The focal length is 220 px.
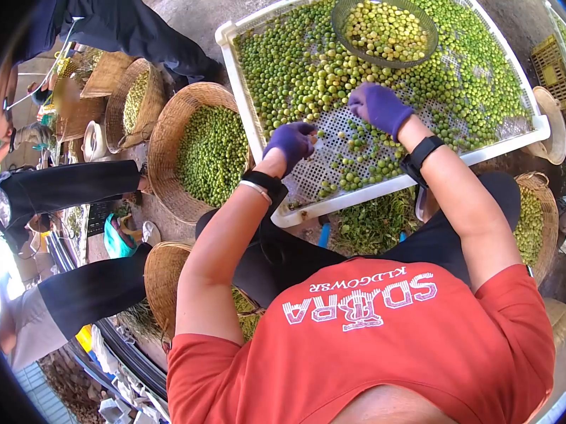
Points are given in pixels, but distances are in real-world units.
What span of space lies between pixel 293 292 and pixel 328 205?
0.733 feet

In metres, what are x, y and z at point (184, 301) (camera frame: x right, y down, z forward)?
(-0.129, 0.116, 0.244)

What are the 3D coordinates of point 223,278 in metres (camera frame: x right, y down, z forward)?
(-0.090, 0.099, 0.307)

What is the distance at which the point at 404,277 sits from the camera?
218 mm

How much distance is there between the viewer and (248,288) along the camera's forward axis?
47.0 cm

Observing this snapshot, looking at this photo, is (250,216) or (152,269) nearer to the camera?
(250,216)

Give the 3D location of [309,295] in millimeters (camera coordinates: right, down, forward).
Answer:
(31, 100, 244)

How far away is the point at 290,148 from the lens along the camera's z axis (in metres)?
0.35

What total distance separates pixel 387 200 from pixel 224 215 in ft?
1.99

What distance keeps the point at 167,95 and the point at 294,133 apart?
3.614 ft

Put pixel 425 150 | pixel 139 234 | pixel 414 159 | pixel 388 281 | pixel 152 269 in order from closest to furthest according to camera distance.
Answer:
pixel 388 281, pixel 425 150, pixel 414 159, pixel 152 269, pixel 139 234

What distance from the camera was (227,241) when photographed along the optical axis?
0.31 meters

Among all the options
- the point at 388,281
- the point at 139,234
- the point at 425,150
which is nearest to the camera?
the point at 388,281

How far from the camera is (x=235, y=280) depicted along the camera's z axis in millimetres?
467

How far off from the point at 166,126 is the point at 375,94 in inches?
35.39

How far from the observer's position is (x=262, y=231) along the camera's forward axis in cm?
43.2

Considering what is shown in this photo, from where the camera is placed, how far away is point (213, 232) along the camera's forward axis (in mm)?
303

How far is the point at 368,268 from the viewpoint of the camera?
0.27m

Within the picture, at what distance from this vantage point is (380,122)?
31.0 cm

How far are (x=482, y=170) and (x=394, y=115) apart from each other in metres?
0.69

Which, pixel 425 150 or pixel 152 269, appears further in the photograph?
pixel 152 269

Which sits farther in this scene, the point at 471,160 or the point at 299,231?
the point at 299,231

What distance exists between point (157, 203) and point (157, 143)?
0.39 metres
